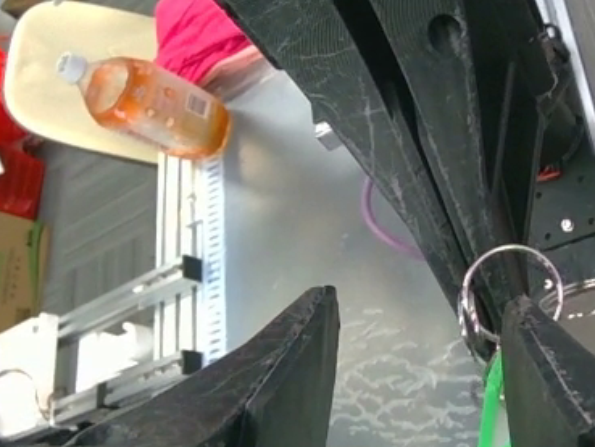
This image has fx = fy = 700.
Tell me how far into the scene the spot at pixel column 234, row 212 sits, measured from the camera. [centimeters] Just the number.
87.2
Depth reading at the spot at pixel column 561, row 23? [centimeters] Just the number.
62.6
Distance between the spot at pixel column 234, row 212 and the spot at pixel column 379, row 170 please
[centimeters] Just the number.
71.1
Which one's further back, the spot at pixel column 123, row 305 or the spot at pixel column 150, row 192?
spot at pixel column 150, row 192
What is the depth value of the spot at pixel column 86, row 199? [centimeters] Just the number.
273.1
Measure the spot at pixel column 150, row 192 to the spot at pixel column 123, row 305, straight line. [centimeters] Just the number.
155.1
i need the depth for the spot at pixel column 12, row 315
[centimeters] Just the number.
262.9
